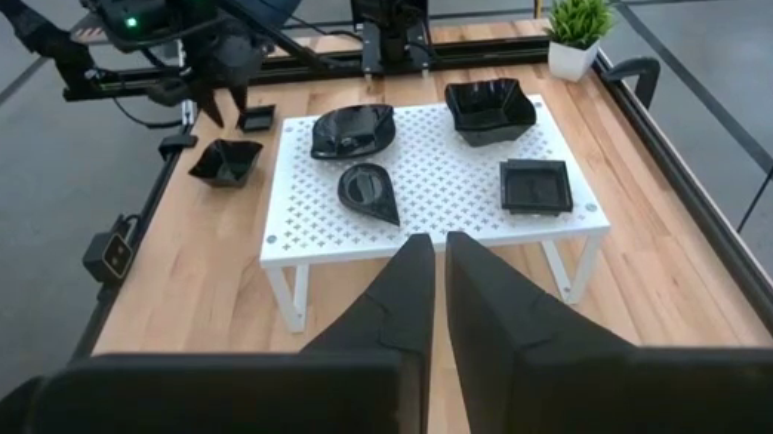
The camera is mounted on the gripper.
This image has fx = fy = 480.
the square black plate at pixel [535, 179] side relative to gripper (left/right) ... right
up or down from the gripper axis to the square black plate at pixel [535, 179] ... down
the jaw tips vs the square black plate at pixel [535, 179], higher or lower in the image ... lower
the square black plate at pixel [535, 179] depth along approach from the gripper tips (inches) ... 13.0
